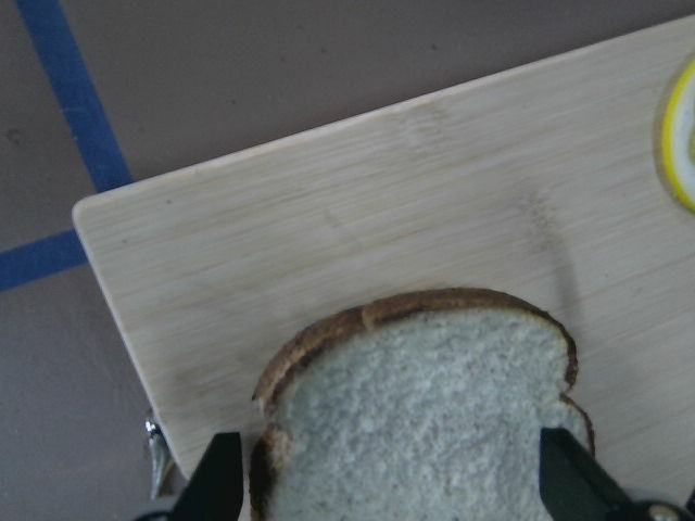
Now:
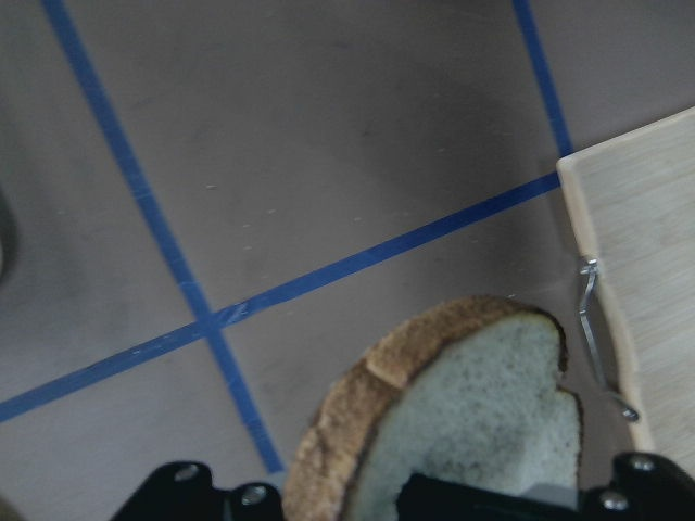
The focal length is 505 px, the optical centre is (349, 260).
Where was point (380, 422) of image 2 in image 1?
moved
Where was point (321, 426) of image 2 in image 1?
moved
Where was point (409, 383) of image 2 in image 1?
moved
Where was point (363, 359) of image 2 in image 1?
moved
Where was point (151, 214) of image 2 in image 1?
out of view
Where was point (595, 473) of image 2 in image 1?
out of view
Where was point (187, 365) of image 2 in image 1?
out of view
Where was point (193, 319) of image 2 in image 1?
out of view
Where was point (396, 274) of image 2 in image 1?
out of view
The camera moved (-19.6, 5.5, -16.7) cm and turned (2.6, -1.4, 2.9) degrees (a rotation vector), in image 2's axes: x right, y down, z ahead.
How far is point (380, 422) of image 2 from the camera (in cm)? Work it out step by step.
In image 1: it moved, so can't triangulate
Estimated depth ~ 12.3 cm
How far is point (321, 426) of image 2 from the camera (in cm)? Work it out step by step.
In image 1: it moved, so can't triangulate
Estimated depth ~ 12.4 cm
